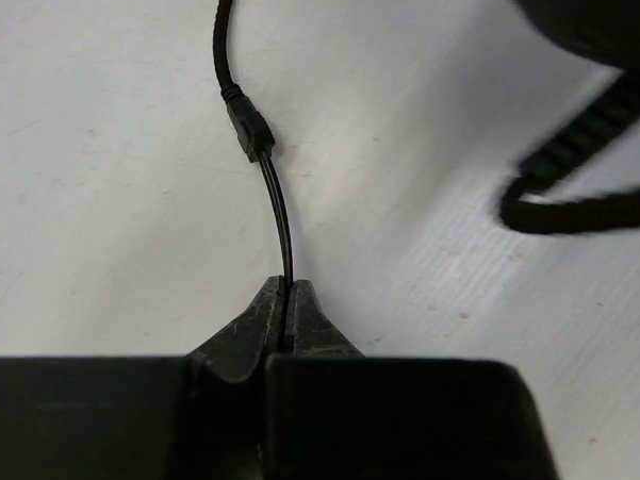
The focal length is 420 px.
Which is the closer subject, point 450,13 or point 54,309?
point 450,13

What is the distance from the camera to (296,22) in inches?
5.98

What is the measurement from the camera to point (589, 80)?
145 mm

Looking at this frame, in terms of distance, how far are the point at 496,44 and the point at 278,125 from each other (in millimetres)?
82

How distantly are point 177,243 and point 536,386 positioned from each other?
0.145 m

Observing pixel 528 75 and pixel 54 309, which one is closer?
pixel 528 75

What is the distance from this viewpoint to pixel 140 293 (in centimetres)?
16.4

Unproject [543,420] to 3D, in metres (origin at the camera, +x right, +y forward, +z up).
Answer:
(0.082, 0.155, -0.067)

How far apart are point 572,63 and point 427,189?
65 mm

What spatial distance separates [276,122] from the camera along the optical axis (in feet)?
0.508

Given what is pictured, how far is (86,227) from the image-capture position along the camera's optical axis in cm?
16.4

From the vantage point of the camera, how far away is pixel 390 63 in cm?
15.0

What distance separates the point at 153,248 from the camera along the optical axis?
162mm

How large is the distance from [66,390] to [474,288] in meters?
0.143

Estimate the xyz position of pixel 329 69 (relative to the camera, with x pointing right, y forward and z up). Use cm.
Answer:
(0.3, 15.2, 6.2)

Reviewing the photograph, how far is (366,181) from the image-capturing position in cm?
15.4

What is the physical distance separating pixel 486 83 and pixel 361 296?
88mm

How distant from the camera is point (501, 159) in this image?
15.0 centimetres

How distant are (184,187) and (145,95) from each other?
3.9 centimetres

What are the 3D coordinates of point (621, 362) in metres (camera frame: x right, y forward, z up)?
(0.108, 0.151, -0.044)
